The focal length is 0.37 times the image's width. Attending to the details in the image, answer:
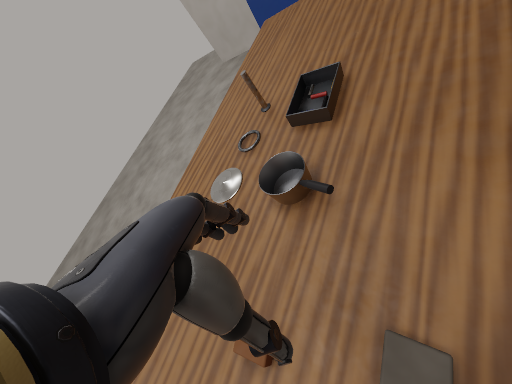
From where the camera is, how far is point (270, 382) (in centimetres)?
43.1

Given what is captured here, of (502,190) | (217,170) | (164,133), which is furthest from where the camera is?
(164,133)

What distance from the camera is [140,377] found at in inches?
24.21

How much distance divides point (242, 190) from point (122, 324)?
2.329 ft

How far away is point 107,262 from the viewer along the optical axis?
0.074m

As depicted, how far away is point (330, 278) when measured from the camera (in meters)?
0.464

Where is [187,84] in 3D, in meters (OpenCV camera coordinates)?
(-1.635, -2.565, 4.822)

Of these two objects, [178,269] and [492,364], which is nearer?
[178,269]

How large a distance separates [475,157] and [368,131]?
0.238 m

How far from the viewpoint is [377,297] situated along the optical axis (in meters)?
0.402

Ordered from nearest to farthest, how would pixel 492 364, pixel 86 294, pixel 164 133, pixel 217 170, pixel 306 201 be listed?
1. pixel 86 294
2. pixel 492 364
3. pixel 306 201
4. pixel 217 170
5. pixel 164 133

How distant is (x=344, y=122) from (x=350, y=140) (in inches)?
3.30

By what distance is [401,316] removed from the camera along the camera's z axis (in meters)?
0.371

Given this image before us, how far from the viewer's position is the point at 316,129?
0.712m

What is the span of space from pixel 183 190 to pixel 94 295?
3.256 feet

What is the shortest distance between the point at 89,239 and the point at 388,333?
4468 millimetres

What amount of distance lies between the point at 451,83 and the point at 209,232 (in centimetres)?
72.1

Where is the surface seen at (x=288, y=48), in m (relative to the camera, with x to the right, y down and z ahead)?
(0.181, -0.797, 1.123)

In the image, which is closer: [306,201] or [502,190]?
[502,190]

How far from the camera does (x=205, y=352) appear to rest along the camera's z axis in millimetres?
541

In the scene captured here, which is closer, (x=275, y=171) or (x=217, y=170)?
(x=275, y=171)

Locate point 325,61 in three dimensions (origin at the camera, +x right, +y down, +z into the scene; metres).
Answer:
(0.301, -0.566, 0.876)

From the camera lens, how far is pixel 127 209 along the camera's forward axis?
3.240 m
